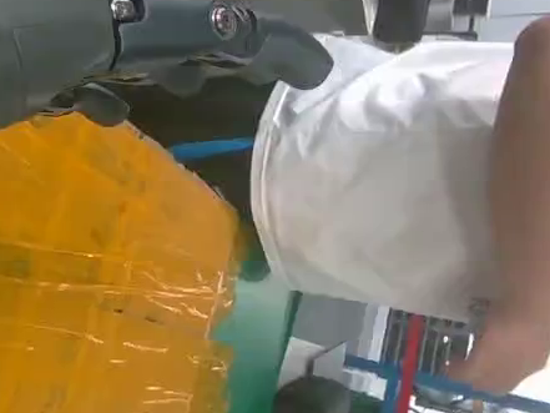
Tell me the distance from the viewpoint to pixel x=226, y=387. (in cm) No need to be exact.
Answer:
It's roughly 66 cm from the lens.
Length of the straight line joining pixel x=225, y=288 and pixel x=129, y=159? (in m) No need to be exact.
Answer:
0.25 m or so.
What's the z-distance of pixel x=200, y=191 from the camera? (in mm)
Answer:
Pixel x=200, y=191 sits about 520 mm away.
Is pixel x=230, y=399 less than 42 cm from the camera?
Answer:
nope
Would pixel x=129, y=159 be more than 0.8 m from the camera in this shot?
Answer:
nope
